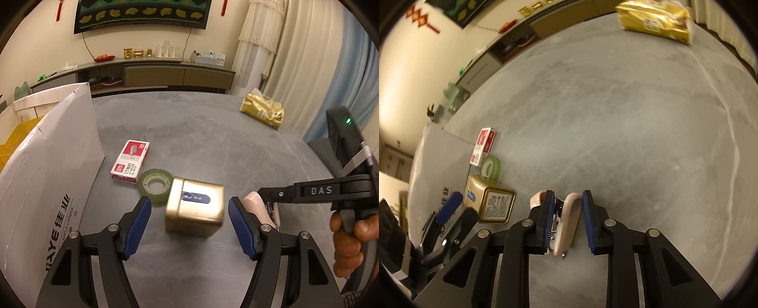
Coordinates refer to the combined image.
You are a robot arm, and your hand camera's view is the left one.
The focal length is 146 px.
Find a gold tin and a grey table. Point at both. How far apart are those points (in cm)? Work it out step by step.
Gold tin: at (195, 210), depth ≈ 12.1 cm
Grey table: at (213, 142), depth ≈ 27.1 cm
Offset across the image ≈ 8.7 cm
Depth offset = 27.1 − 12.1 = 15.0 cm
Straight-line distance = √(offset across the image² + depth offset²) = √(8.7² + 15.0²) = 17.3 cm
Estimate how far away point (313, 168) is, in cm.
27.9
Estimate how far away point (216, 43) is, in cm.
132.8
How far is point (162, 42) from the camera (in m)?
1.176
